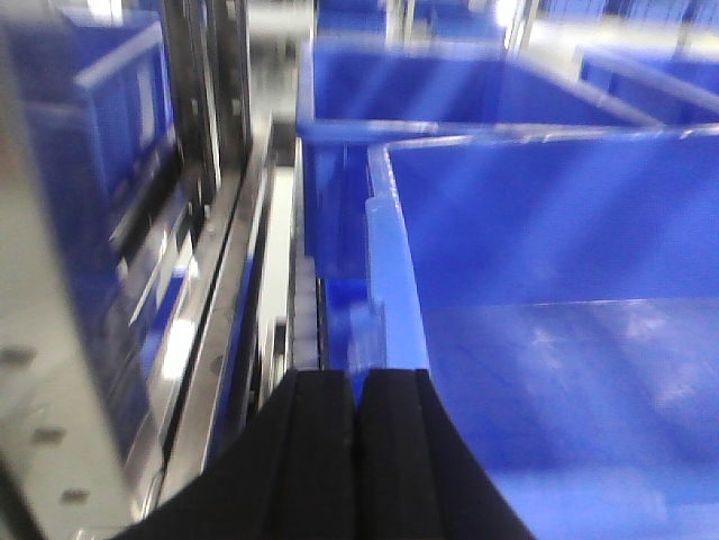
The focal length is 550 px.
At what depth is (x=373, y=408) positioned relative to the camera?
10.0cm

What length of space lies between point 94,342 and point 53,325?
23 mm

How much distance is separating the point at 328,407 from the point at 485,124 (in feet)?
2.865

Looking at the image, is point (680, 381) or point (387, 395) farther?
point (680, 381)

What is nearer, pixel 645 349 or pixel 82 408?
pixel 82 408

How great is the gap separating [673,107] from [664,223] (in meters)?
0.213

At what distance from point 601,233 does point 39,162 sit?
456 millimetres

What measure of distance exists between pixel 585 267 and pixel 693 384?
12.6 centimetres

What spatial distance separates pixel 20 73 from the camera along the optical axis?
166 millimetres

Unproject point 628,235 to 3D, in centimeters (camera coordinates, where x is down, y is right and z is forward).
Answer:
(-0.9, 25.2, 50.1)

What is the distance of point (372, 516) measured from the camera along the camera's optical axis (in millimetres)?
75

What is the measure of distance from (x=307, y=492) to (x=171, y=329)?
0.432m

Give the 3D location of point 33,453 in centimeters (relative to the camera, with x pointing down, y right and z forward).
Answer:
(9.0, -13.5, 24.5)

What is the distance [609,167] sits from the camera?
468mm

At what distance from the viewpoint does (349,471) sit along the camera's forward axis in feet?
0.279

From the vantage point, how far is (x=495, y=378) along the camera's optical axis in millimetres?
447

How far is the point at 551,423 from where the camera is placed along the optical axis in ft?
1.350

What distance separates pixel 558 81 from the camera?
0.684 meters

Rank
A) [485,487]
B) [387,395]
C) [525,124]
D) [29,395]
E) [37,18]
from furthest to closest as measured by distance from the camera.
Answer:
[525,124] → [29,395] → [37,18] → [387,395] → [485,487]

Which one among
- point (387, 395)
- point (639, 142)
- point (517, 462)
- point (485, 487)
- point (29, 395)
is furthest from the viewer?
point (639, 142)

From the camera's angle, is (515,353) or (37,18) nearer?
(37,18)

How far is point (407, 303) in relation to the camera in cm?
24.0

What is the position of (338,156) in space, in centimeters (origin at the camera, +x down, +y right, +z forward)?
(-7.9, -0.6, 49.8)
